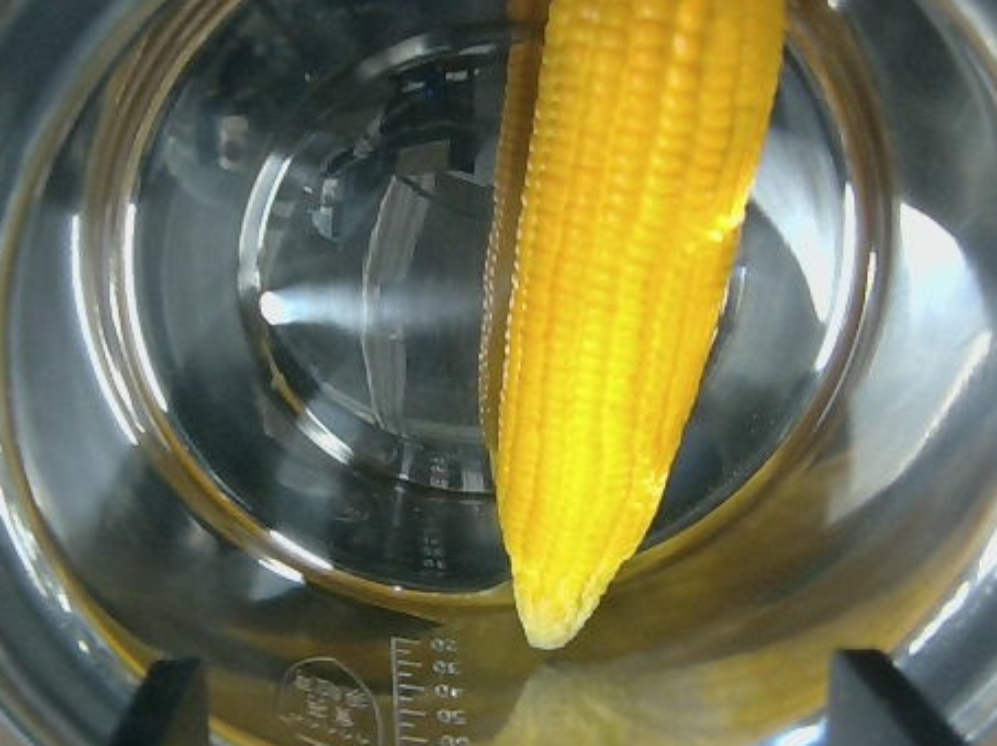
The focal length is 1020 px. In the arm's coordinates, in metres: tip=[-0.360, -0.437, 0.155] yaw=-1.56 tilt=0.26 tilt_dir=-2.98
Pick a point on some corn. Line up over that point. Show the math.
Corn: at (666, 25)
Where the gripper would land: (454, 353)
Offset right in the picture ≈ 0.036 m
Offset up in the picture ≈ 0.094 m
Picture right, in the arm's axes = (cos(yaw), sin(yaw)) = (cos(-1.56), sin(-1.56)) = (0.011, -1.000)
Picture up, in the arm's axes = (-sin(yaw), cos(yaw)) = (1.000, 0.011)
Move = offset right × picture right + offset up × picture up = 0.036 × (0.011, -1.000) + 0.094 × (1.000, 0.011) = (0.094, -0.035) m
Goal = tip + move = (-0.360, -0.437) + (0.094, -0.035) = (-0.266, -0.472) m
Distance to move = √(0.094² + (-0.035)²) = 0.100 m
Lined up before moving (within 0.02 m)? 0.100 ≥ 0.02, so no
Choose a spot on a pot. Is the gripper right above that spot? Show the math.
Pot: at (251, 507)
Where the gripper would land: (454, 353)
Offset right in the picture ≈ -0.054 m
Offset up in the picture ≈ -0.027 m
Picture right, in the arm's axes = (cos(yaw), sin(yaw)) = (cos(-1.56), sin(-1.56)) = (0.011, -1.000)
Picture up, in the arm's axes = (-sin(yaw), cos(yaw)) = (1.000, 0.011)
Move = offset right × picture right + offset up × picture up = -0.054 × (0.011, -1.000) + (-0.027) × (1.000, 0.011) = (-0.028, 0.054) m
Goal = tip + move = (-0.360, -0.437) + (-0.028, 0.054) = (-0.388, -0.383) m
Distance to move = √((-0.028)² + 0.054²) = 0.061 m
Lined up (within 0.02 m)? 0.061 ≥ 0.02, so no
